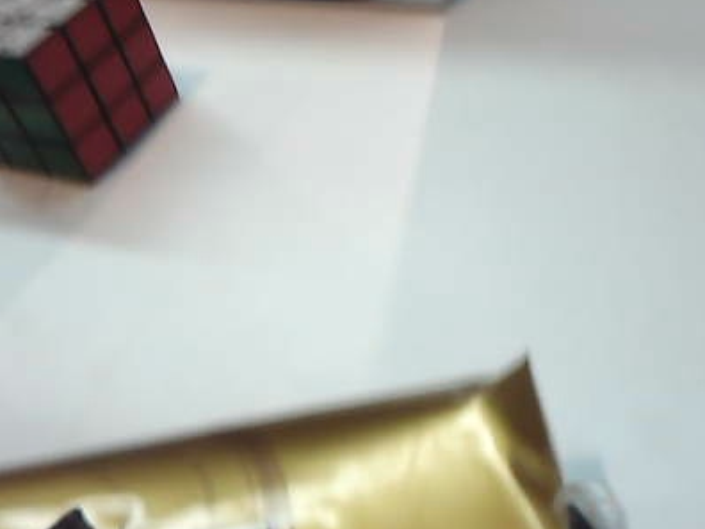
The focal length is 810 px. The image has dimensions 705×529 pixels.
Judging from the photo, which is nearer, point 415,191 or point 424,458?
point 424,458

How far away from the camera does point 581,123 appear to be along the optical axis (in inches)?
10.69

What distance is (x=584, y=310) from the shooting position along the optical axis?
220mm

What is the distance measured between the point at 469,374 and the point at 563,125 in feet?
0.35

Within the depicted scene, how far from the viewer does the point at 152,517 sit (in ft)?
0.44

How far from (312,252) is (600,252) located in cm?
8.8

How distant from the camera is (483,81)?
0.30 metres

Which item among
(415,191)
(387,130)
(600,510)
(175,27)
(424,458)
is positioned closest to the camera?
(424,458)

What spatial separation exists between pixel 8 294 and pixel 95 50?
0.09 metres

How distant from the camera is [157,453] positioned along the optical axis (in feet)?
0.48

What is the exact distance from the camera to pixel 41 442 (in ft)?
0.75

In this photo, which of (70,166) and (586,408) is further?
(70,166)

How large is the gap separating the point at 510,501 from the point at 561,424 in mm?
77

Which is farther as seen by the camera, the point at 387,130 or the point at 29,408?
the point at 387,130

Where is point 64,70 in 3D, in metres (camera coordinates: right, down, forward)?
(-0.096, -0.065, 0.275)

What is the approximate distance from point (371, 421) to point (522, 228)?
121 mm

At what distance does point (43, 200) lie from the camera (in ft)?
0.99

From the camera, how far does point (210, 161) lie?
29.8 centimetres

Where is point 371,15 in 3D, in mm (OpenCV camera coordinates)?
(8, -109, 348)

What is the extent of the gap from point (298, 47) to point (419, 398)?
9.10 inches

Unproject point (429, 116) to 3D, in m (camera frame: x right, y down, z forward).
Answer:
(0.028, -0.054, 0.291)

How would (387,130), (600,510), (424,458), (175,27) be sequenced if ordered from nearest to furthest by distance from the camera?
(424,458) < (600,510) < (387,130) < (175,27)

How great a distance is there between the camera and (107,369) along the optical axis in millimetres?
241
